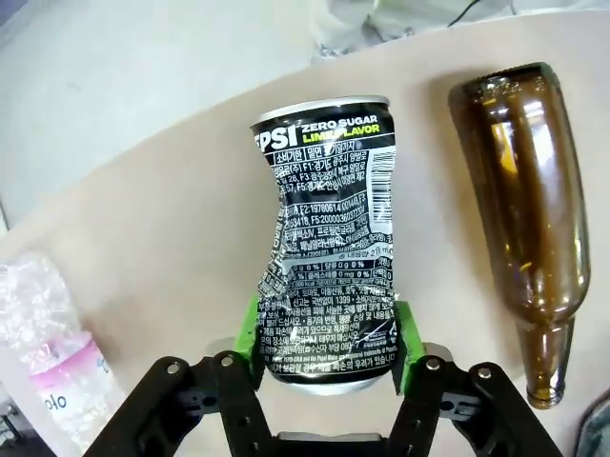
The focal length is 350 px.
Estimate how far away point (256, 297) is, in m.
0.131
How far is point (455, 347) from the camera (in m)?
0.183
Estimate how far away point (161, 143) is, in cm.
15.9
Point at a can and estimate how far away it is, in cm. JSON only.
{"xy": [327, 324], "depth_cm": 11.3}
